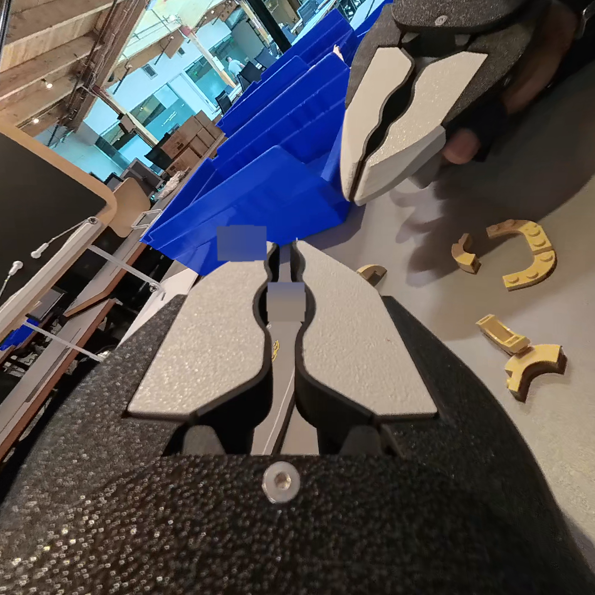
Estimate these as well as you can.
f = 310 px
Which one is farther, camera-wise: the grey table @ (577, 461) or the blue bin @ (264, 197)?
blue bin
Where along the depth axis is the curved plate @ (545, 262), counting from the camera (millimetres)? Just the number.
158
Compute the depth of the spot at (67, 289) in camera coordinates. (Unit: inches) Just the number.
80.9
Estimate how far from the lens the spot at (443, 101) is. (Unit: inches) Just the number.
6.0
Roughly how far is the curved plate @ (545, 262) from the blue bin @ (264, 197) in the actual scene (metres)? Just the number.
0.221
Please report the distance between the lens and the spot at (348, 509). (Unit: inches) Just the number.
2.0
